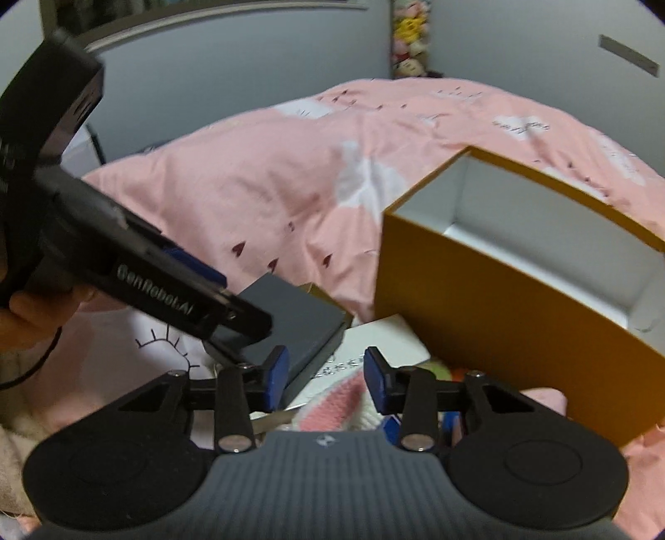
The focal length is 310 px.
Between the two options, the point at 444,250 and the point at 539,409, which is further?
the point at 444,250

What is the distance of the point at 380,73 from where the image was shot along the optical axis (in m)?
1.896

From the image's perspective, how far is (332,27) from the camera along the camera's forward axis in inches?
56.25

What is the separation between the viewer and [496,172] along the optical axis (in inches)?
12.61

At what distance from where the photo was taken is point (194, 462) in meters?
0.047

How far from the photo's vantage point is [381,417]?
6.58 inches

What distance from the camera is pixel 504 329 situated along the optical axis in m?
0.189

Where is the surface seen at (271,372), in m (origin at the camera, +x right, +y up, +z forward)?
(-0.018, -0.031, 0.100)

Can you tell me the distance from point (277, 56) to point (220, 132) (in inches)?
55.35

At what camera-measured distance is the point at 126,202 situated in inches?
10.70

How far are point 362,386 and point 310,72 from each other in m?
1.848

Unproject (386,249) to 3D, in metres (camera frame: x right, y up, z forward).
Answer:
(0.046, 0.022, 0.232)

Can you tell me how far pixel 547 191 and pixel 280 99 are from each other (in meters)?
1.589

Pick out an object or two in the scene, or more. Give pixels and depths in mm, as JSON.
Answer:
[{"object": "pink-and-white knit", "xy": [332, 404], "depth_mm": 181}]

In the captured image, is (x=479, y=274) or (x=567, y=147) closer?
(x=479, y=274)

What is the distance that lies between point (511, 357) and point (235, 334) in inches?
7.75

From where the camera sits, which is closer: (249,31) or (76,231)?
(76,231)

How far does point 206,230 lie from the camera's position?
26.4cm
